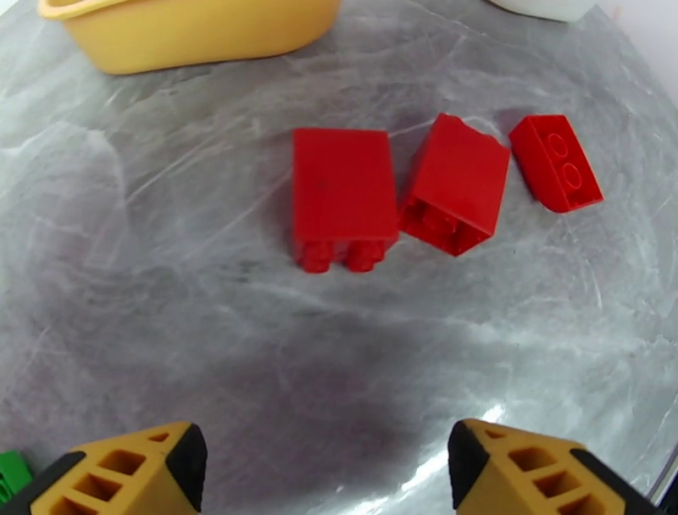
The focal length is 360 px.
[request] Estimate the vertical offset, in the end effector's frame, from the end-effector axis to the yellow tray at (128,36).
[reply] Up 12.2 centimeters.
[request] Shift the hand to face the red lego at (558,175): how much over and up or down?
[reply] Right 10.4 centimeters; up 6.0 centimeters.
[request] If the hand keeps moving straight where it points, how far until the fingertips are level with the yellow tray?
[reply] About 8.3 centimeters.
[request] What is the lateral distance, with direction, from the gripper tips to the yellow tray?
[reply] Left 8.8 centimeters.
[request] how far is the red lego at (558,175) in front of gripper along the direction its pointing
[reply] About 7.9 centimeters.
